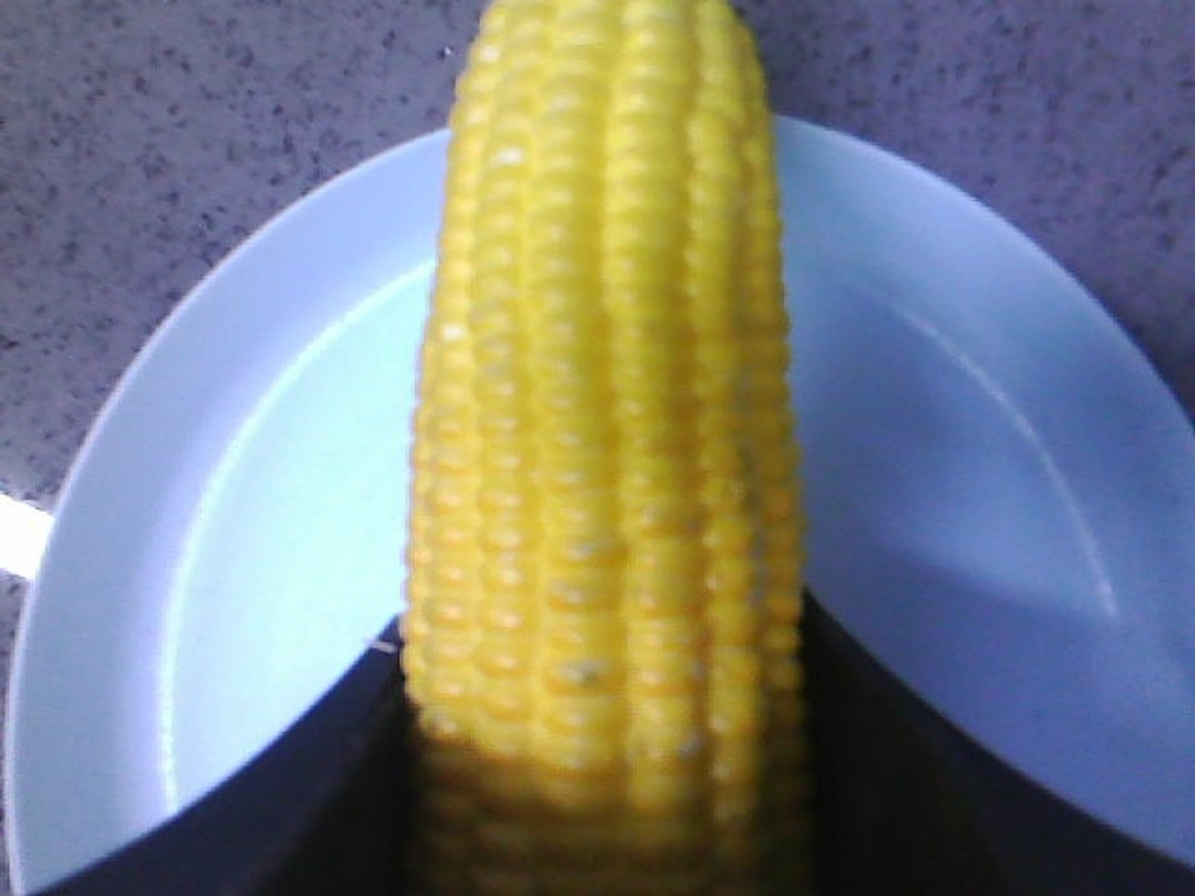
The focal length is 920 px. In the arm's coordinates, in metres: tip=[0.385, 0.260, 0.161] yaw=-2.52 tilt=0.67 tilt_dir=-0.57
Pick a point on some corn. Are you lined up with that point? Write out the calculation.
Corn: at (604, 551)
Where the gripper would land if lowered vertically: (615, 678)
Offset right in the picture ~ 0.007 m
Offset up in the picture ~ 0.012 m
Picture right, in the arm's axes = (cos(yaw), sin(yaw)) = (cos(-2.52), sin(-2.52)) = (-0.813, -0.582)
Picture up, in the arm's axes = (-sin(yaw), cos(yaw)) = (0.582, -0.813)
Move = offset right * picture right + offset up * picture up = 0.007 * (-0.813, -0.582) + 0.012 * (0.582, -0.813) = (0.001, -0.014) m
Goal = tip + move = (0.385, 0.260) + (0.001, -0.014) = (0.386, 0.246) m
Distance to move = sqrt(0.001**2 + (-0.014)**2) = 0.014 m
Lined up (within 0.02 m)? 0.014 < 0.02, so yes
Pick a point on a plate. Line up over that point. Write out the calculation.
Plate: at (1001, 452)
Where the gripper would land if lowered vertically: (615, 678)
Offset right in the picture ~ 0.051 m
Offset up in the picture ~ 0.032 m
Picture right, in the arm's axes = (cos(yaw), sin(yaw)) = (cos(-2.52), sin(-2.52)) = (-0.813, -0.582)
Picture up, in the arm's axes = (-sin(yaw), cos(yaw)) = (0.582, -0.813)
Move = offset right * picture right + offset up * picture up = 0.051 * (-0.813, -0.582) + 0.032 * (0.582, -0.813) = (-0.023, -0.056) m
Goal = tip + move = (0.385, 0.260) + (-0.023, -0.056) = (0.362, 0.204) m
Distance to move = sqrt((-0.023)**2 + (-0.056)**2) = 0.061 m
Lined up before moving (within 0.02 m)? 0.061 >= 0.02, so no
